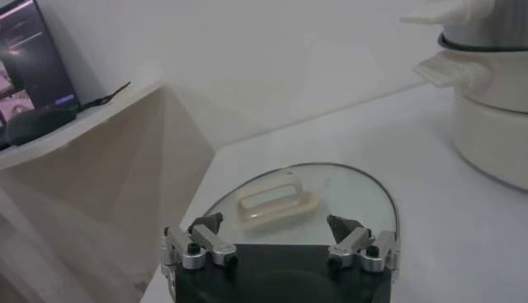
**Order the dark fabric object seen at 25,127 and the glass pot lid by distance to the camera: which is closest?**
glass pot lid

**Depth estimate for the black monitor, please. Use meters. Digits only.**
0.60

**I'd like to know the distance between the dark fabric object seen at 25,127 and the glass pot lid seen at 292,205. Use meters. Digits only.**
0.41

